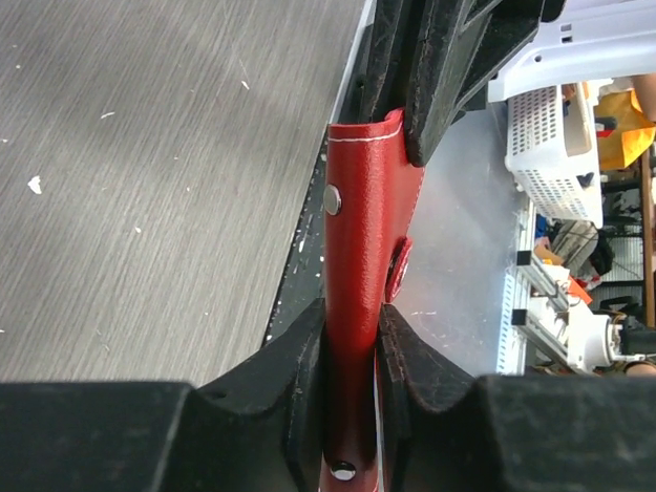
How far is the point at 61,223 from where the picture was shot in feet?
0.918

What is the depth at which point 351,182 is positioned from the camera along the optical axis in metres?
0.093

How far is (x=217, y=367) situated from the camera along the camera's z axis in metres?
0.345

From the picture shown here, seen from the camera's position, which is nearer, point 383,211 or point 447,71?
point 383,211

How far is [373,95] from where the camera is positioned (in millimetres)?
118

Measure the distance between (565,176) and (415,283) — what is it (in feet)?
1.230

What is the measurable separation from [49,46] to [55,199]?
3.68 inches

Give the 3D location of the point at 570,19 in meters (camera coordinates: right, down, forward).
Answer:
(0.204, -0.191, 0.367)

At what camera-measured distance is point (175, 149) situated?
1.111 feet

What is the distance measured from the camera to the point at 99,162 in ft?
0.980

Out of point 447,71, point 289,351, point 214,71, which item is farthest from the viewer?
point 214,71

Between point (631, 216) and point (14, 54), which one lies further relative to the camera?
point (631, 216)

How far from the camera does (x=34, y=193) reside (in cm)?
27.1

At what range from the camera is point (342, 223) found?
0.096m

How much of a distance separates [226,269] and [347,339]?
0.271m

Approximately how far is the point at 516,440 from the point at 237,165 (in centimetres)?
36.8

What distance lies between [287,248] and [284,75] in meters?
0.163

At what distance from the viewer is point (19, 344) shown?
0.259 m

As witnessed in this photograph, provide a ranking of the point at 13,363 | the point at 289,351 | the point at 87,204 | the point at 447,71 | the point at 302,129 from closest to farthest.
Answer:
the point at 289,351
the point at 447,71
the point at 13,363
the point at 87,204
the point at 302,129

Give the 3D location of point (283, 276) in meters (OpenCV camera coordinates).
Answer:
(-0.038, 0.027, 0.407)

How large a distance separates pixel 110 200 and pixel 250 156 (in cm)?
12.4

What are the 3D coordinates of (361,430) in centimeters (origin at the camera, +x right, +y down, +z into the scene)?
(0.9, 4.6, 11.2)

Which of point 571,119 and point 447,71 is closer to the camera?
point 447,71
